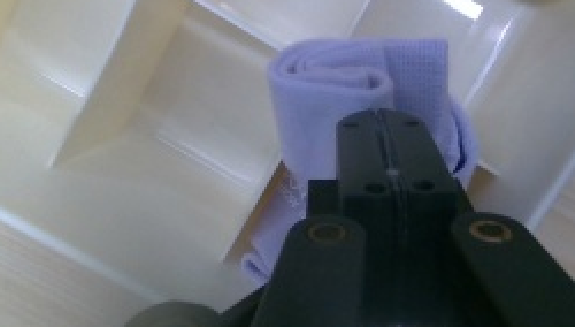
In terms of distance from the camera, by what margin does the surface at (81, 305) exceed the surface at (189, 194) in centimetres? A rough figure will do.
The surface at (81, 305) is farther from the camera than the surface at (189, 194) by 4 centimeters.
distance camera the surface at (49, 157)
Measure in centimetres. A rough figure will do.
The surface at (49, 157) lies at roughly 16 centimeters from the camera.
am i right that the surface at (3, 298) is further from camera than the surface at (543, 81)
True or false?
True.
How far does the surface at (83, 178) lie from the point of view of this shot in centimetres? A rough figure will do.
The image puts the surface at (83, 178) at a depth of 16 centimeters.
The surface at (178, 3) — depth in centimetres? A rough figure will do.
The camera sees the surface at (178, 3) at a depth of 17 centimeters.
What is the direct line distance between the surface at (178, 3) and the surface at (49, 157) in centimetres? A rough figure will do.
In the real scene, the surface at (178, 3) and the surface at (49, 157) are separated by 6 centimeters, point to point.
